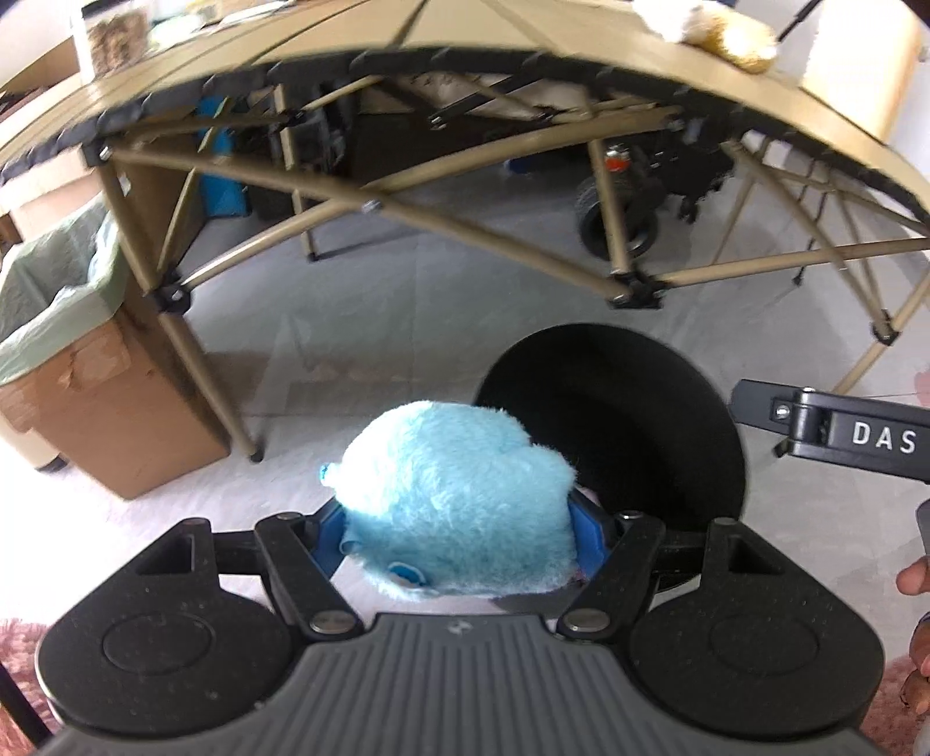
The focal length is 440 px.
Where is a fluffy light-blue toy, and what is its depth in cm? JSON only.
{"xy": [453, 505], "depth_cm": 11.5}
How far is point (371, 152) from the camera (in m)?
1.079
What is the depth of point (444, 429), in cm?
13.2
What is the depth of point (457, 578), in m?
0.114
